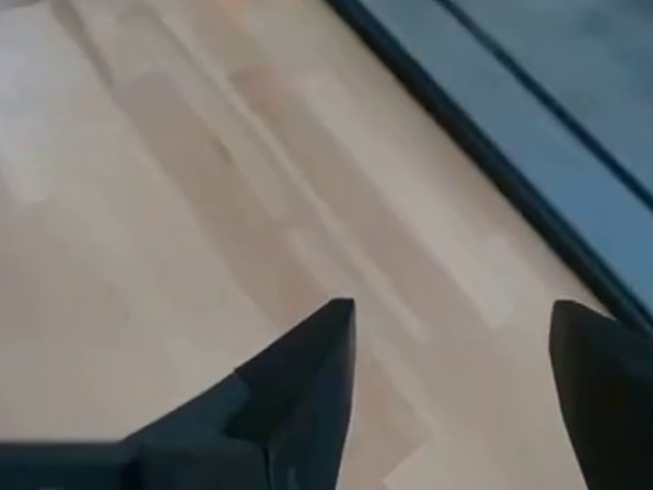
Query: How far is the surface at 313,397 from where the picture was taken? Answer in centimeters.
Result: 7.6 centimeters.
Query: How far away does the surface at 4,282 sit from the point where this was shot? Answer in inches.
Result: 15.5 inches.
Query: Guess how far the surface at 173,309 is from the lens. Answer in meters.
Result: 0.404 meters.
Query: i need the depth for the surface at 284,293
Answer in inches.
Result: 16.7 inches.
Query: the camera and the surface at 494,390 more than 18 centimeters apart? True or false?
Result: True.
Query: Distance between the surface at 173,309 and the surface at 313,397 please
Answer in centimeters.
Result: 34.3 centimeters.
